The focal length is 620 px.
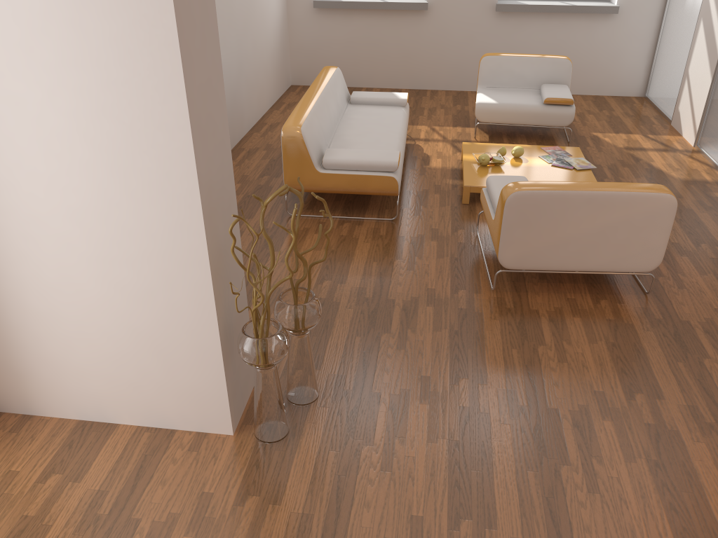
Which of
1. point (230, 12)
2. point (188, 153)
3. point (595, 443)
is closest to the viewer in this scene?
point (188, 153)

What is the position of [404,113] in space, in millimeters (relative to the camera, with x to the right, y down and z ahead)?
(415, -1409, 5616)

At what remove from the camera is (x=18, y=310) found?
245 cm

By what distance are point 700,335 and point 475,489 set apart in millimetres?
1671

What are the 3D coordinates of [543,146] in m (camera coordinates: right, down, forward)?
(1.59, -1.06, 5.38)

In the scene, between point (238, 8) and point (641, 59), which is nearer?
point (238, 8)

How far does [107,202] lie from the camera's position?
2.15 m

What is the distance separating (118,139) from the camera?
2.03 m

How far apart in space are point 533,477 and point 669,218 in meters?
1.70

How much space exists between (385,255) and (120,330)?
1.96m

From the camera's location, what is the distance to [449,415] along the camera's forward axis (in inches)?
108

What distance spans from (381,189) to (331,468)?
7.59ft

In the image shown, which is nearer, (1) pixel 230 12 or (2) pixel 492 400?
(2) pixel 492 400

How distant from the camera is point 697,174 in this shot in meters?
5.24

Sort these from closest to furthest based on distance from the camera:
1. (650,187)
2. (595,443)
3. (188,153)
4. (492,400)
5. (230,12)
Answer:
(188,153), (595,443), (492,400), (650,187), (230,12)

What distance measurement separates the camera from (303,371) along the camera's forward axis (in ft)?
8.92

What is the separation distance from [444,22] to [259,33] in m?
2.26

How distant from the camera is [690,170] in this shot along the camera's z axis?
5309mm

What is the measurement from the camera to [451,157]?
5.59m

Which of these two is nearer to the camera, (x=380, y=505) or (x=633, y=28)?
(x=380, y=505)

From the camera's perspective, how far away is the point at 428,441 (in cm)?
261

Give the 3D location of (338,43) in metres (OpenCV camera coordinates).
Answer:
(-0.25, -2.73, 7.54)

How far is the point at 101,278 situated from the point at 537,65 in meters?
5.18
